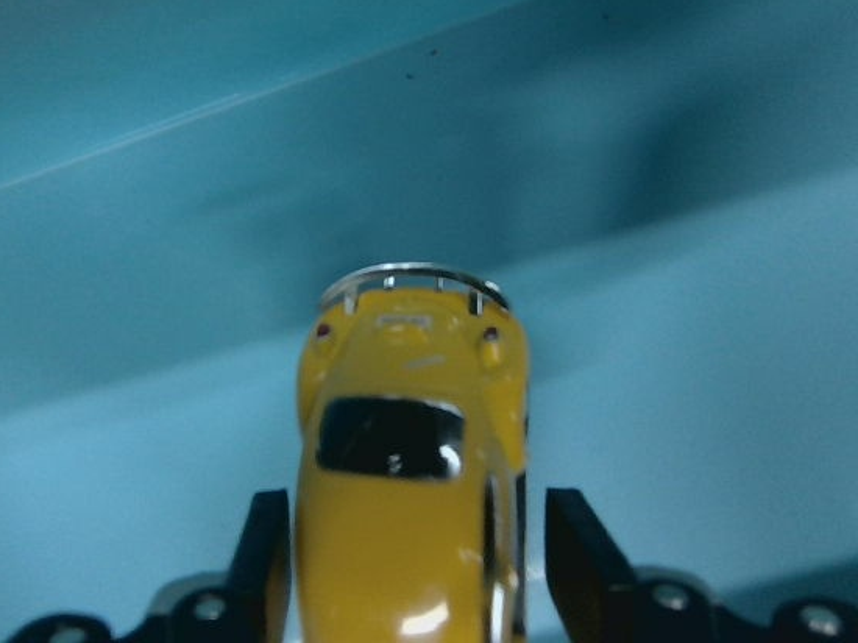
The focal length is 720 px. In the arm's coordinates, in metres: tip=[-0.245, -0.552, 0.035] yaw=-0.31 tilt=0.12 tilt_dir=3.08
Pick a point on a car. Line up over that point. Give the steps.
Car: pixel (412, 378)
Going straight down, the gripper lands at: (422, 473)
Offset right in the picture ≈ 0.000 m
Offset up in the picture ≈ 0.041 m
Picture right, in the arm's axes = (cos(yaw), sin(yaw)) = (cos(-0.31), sin(-0.31)) = (0.952, -0.305)
Picture up, in the arm's axes = (-sin(yaw), cos(yaw)) = (0.305, 0.952)
Move = offset right · picture right + offset up · picture up = 0.000 · (0.952, -0.305) + 0.041 · (0.305, 0.952) = (0.013, 0.039) m
Goal = tip + move = (-0.245, -0.552) + (0.013, 0.039) = (-0.232, -0.513) m
Length of the move = √(0.013² + 0.039²) = 0.041 m
Already lined up (within 0.02 m)? 0.041 ≥ 0.02, so no
